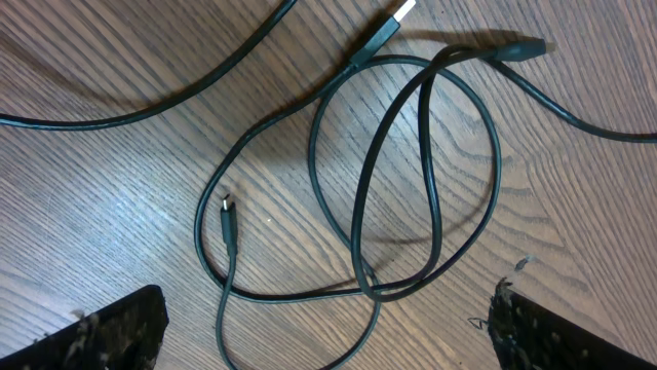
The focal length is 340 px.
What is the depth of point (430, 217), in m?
0.23
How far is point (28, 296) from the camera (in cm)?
21.3
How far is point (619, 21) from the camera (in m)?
0.19
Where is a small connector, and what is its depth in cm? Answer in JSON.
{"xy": [229, 212], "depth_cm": 20.1}
